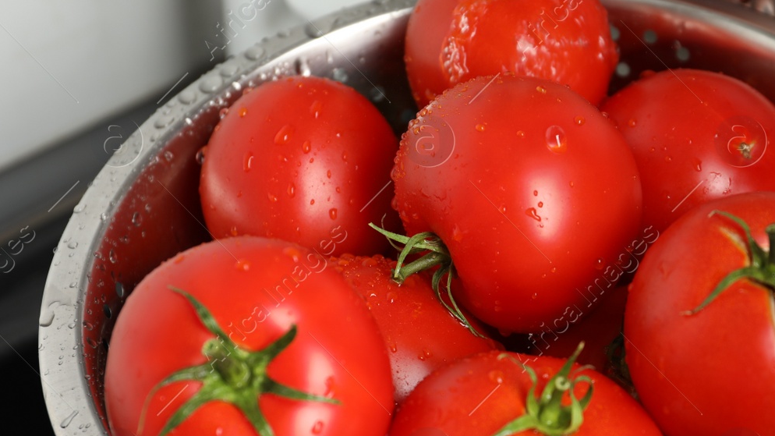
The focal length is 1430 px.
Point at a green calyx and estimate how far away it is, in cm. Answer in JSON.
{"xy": [231, 381], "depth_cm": 32.1}
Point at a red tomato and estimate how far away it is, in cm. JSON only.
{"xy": [254, 367], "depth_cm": 32.2}
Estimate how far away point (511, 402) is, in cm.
34.4
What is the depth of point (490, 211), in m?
0.362
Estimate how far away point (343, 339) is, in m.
0.337
